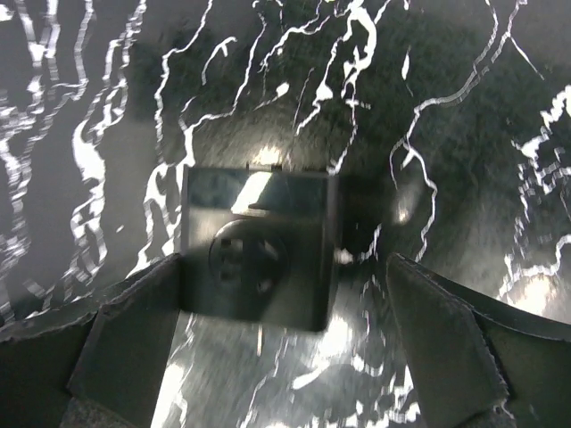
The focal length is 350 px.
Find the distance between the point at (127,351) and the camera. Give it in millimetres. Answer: About 97 millimetres.
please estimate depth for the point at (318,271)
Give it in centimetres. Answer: About 12.3 centimetres.
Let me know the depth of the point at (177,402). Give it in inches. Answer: About 8.3 inches.
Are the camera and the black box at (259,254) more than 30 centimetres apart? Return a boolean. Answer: False
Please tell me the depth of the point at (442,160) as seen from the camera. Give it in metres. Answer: About 0.163 metres.
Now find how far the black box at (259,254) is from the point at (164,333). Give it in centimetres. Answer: About 4.5 centimetres.
